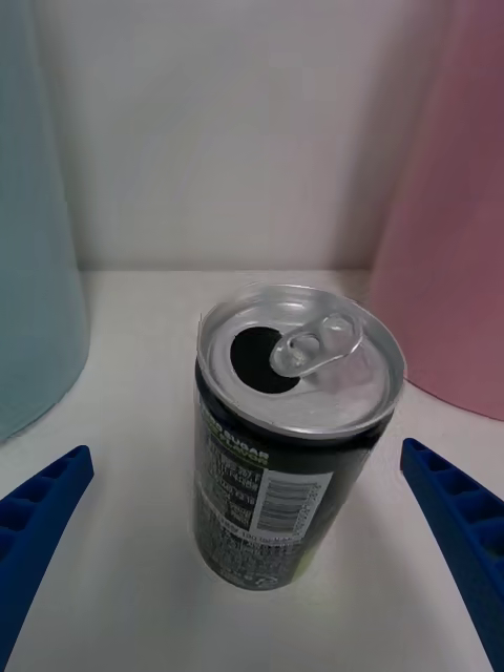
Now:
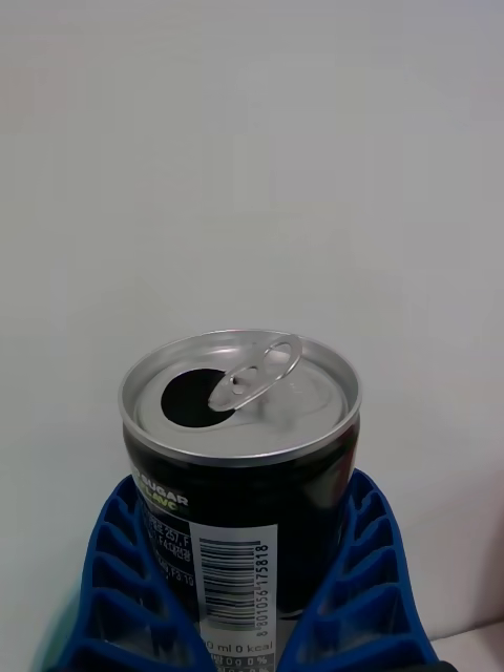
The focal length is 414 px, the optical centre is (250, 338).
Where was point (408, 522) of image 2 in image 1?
out of view
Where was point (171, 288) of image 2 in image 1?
out of view
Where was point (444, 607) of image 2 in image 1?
[292, 214]
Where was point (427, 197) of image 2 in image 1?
out of view
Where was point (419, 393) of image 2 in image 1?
out of view
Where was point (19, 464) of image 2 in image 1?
out of view
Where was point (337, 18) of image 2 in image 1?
out of view
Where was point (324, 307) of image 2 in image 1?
out of view
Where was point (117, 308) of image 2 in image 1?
out of view
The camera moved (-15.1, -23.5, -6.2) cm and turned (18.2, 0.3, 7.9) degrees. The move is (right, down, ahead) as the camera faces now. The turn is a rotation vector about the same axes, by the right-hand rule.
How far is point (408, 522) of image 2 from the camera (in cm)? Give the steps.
Same point in image 1: out of view, so can't triangulate
Depth ≈ 30.6 cm
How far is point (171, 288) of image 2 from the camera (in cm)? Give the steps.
Same point in image 1: out of view, so can't triangulate
Depth ≈ 20.6 cm
